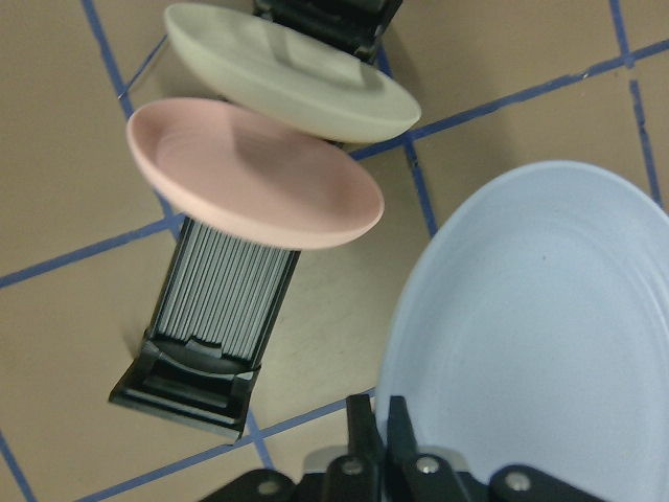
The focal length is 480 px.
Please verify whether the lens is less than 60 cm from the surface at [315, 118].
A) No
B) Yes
B)
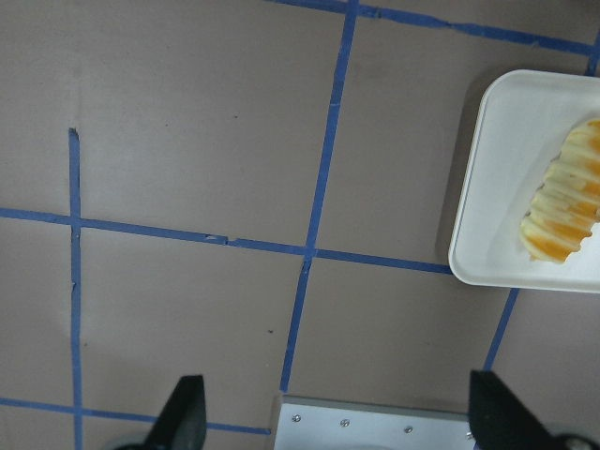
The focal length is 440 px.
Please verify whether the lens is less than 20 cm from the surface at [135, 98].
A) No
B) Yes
A)
